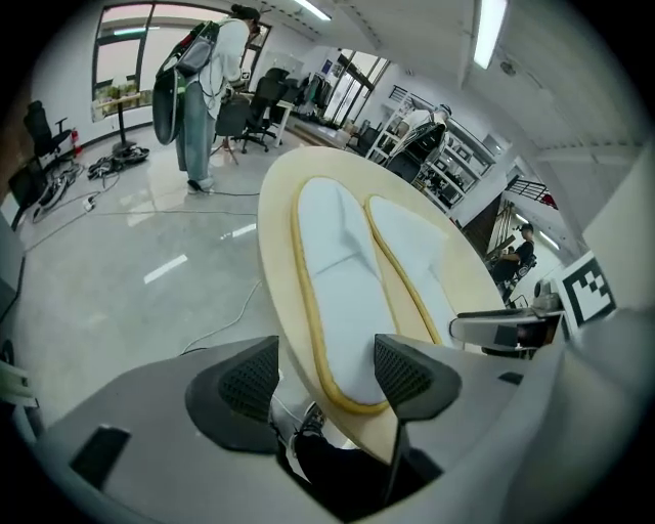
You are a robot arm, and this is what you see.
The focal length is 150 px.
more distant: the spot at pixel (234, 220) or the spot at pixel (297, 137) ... The spot at pixel (297, 137).
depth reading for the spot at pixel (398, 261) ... 7.7 in.
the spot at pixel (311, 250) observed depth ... 5.8 in.
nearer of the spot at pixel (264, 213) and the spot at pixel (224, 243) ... The spot at pixel (264, 213).
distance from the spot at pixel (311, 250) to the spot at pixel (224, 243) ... 40.0 in.
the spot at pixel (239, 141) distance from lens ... 72.0 in.
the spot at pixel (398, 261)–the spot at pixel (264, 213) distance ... 6.9 in.
